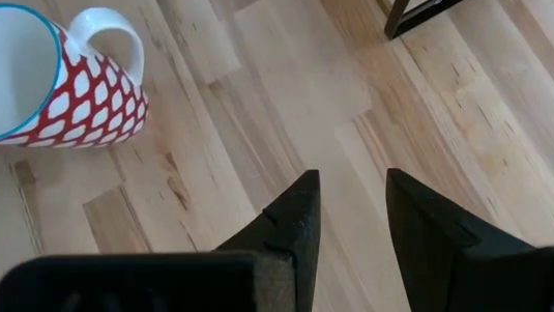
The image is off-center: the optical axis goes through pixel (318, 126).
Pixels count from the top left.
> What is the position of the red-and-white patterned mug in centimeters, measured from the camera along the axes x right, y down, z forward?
(-15.4, -1.5, 19.9)
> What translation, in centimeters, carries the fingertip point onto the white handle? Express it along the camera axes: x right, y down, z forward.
(-15.2, -8.5, 9.9)
